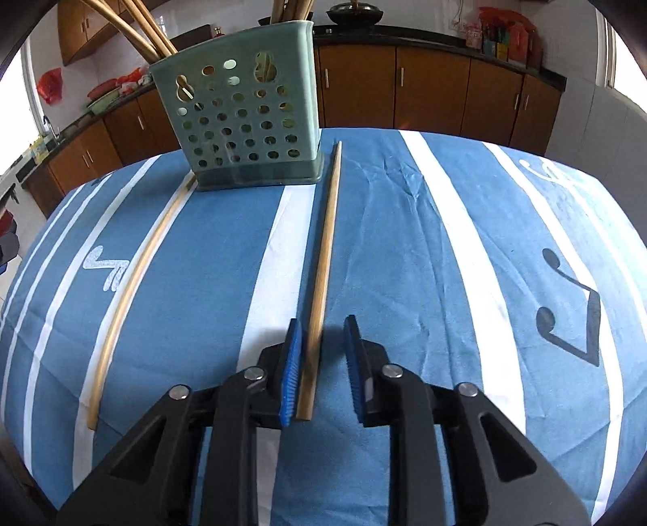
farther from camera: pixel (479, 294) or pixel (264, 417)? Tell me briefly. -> Pixel (479, 294) is further away.
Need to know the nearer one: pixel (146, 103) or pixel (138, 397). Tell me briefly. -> Pixel (138, 397) is the nearer one.
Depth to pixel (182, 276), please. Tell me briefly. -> 16.0 centimetres.
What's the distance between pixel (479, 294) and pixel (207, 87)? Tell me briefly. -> It comes to 24.1 centimetres.
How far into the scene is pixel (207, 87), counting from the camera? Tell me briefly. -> Approximately 14.0 centimetres.
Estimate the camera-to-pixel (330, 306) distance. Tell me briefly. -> About 13.9 centimetres from the camera.
